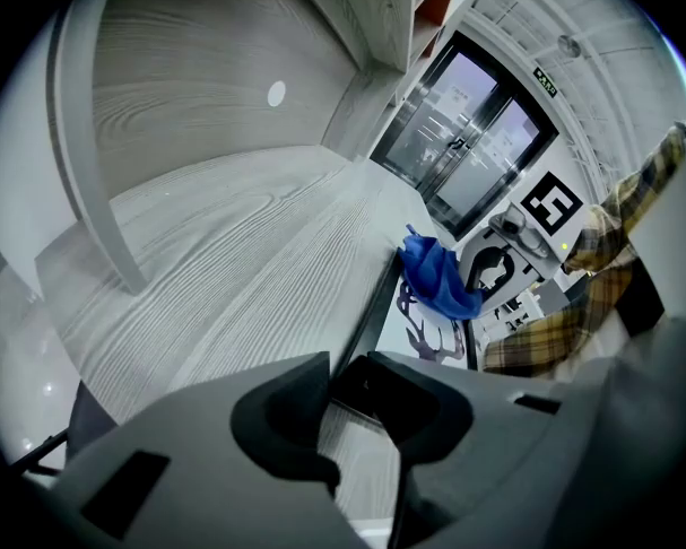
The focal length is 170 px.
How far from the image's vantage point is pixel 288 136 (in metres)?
0.33

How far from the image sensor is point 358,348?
119mm

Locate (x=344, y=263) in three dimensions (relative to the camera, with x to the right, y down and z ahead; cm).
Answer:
(0.1, -1.1, 17.4)

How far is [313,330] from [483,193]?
3.08 metres

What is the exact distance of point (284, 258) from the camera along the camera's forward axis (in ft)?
0.47

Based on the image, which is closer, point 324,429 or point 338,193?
point 324,429

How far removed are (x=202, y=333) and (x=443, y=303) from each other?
210 millimetres

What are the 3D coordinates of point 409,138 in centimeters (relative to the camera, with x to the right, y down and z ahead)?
(86.8, -181.3, 180.7)

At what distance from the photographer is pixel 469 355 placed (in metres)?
0.16

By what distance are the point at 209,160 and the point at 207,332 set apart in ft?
0.85

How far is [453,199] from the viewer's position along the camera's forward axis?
7.129 ft

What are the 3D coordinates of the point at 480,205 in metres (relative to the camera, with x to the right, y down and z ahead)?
(2.117, -1.078, 2.072)

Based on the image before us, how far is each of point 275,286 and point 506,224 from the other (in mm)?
260

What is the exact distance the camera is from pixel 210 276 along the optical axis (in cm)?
10.3

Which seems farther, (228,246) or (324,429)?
(228,246)

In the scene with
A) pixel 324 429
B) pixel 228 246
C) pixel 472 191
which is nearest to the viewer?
pixel 324 429

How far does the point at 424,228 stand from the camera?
0.39 metres

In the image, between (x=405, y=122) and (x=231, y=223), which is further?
(x=405, y=122)

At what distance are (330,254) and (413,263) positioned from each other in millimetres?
97

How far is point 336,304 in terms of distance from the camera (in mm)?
138

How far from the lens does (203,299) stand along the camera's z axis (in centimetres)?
9.2

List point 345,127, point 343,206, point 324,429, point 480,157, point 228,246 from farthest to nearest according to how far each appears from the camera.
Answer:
point 480,157 > point 345,127 > point 343,206 > point 228,246 > point 324,429

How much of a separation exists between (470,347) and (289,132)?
0.54 meters
